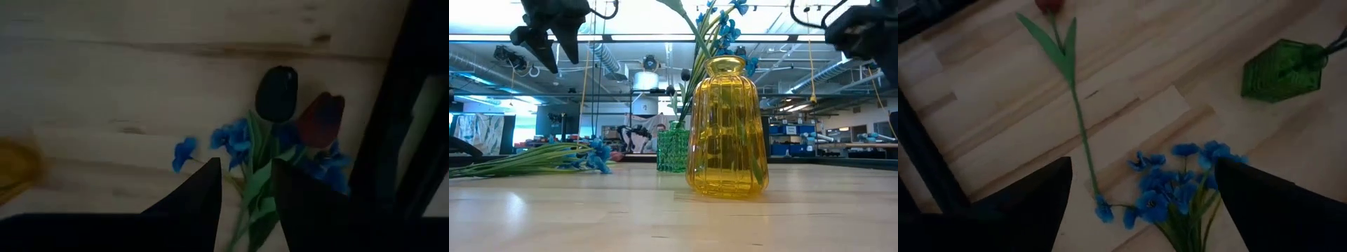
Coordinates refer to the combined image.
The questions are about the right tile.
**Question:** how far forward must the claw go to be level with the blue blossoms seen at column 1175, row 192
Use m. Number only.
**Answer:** 0.134

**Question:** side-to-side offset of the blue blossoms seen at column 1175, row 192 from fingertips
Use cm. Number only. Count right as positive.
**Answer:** +5.1

